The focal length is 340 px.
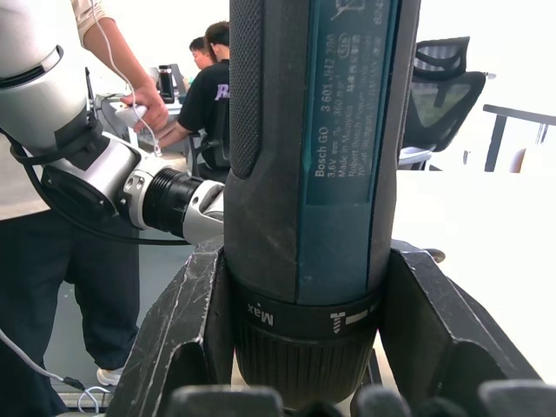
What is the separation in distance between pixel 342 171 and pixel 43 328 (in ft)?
2.643

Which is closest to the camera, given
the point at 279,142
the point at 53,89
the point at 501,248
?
the point at 279,142

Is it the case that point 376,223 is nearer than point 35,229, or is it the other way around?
point 376,223

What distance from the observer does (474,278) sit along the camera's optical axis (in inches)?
13.07

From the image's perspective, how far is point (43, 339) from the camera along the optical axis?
670 millimetres

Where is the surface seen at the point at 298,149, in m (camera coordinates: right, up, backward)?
(0.003, 0.010, -0.061)

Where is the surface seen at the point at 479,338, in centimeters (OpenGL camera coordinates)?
(3.4, -2.2, -5.7)

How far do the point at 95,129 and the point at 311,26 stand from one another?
0.863ft

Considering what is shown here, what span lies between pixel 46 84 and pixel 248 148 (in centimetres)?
22.4

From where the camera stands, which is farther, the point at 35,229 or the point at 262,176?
the point at 35,229

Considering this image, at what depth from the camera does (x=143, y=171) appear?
278 millimetres

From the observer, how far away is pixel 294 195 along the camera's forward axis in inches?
2.47

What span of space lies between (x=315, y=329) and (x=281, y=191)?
3.1 centimetres

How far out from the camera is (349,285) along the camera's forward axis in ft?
0.228

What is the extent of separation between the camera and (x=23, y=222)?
57.2 cm

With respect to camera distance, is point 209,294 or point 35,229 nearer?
point 209,294

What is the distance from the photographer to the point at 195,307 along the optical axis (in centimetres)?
6.1

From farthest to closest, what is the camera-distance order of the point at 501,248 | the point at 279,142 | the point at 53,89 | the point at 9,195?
the point at 9,195, the point at 501,248, the point at 53,89, the point at 279,142

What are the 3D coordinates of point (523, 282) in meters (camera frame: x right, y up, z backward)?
(0.234, -0.072, -0.326)

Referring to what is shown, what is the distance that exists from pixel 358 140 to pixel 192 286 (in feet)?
0.137

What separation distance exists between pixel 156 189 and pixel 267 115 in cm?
23.2

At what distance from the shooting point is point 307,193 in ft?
0.204

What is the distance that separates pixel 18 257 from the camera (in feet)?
1.908
